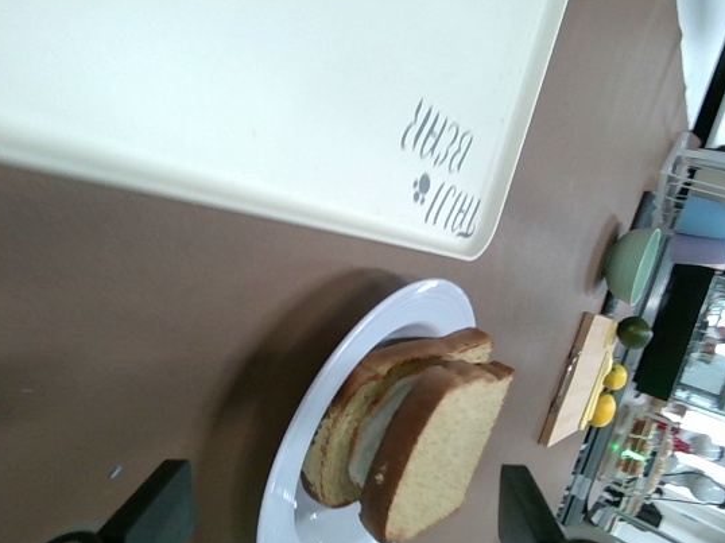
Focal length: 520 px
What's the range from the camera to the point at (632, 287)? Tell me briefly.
0.818m from the camera.
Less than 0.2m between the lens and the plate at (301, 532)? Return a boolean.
False
